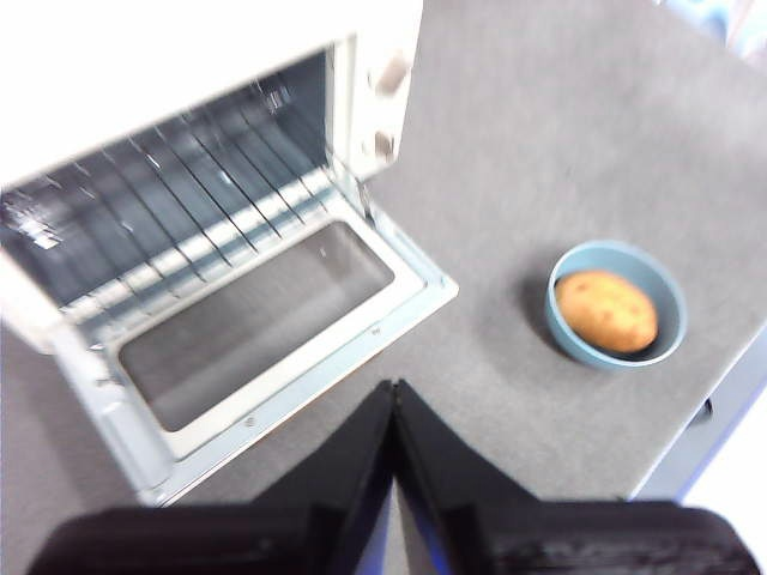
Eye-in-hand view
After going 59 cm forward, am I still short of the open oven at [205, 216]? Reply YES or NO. NO
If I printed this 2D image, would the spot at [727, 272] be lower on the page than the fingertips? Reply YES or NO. NO.
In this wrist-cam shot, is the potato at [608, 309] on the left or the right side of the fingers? Right for the potato at [608, 309].
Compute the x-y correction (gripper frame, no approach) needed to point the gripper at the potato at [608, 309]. Aligning the claw with the potato at [608, 309] in gripper coordinates takes 18.7 cm to the right and 11.3 cm down.
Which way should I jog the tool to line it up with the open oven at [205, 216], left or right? Going by the photo, left.
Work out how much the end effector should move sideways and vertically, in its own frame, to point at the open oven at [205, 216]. It's 17.1 cm to the left and 4.1 cm down in the gripper's frame.
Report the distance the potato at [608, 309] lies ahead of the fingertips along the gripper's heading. About 33.4 cm along the axis.
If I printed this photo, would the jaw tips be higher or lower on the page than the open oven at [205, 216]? The jaw tips are lower in the photo.
